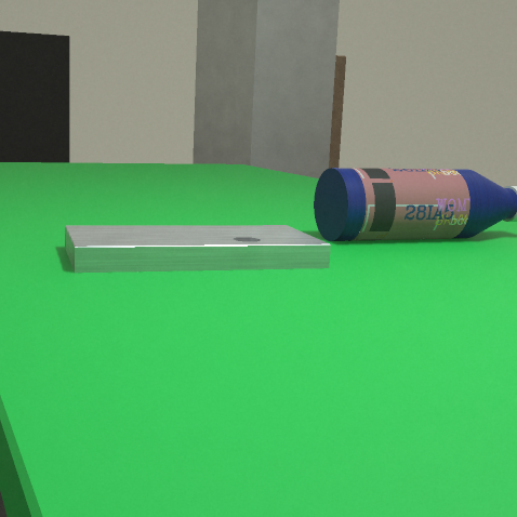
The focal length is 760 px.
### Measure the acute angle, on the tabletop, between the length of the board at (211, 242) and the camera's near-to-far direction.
71 degrees

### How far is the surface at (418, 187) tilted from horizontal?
56 degrees

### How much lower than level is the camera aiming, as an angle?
11 degrees

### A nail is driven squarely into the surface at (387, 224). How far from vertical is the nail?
64 degrees

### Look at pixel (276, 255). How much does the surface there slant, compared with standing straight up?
0 degrees

